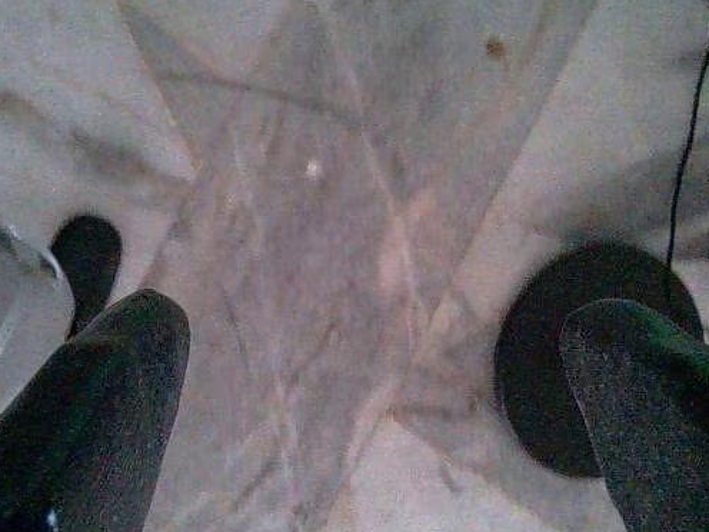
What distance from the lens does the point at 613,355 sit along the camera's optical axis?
0.284ft

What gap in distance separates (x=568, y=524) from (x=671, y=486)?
0.74 metres

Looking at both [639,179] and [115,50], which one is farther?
[639,179]

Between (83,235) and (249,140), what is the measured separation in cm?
19.6

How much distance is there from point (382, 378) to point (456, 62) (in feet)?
1.20

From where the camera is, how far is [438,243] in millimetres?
658

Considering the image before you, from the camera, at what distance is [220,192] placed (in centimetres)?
60.5

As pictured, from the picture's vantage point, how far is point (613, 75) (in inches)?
27.18

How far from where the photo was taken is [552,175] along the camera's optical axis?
0.68 metres

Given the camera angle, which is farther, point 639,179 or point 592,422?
point 639,179

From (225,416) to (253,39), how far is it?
0.41 m

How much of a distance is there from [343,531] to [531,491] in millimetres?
235

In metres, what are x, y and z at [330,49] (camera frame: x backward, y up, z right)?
(-0.618, 0.232, -0.026)

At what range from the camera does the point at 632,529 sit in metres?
0.08

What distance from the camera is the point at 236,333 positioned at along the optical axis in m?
0.62

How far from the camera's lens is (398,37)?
2.074 ft

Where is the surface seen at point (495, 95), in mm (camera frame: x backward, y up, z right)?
(-659, 193, 158)

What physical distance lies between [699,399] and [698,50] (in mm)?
791

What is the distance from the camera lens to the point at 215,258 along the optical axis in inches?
23.98

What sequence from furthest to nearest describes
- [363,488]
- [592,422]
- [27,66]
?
[363,488] → [27,66] → [592,422]

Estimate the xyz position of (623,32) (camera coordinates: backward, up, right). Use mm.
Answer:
(-689, 273, 315)

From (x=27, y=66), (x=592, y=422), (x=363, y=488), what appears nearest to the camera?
(x=592, y=422)
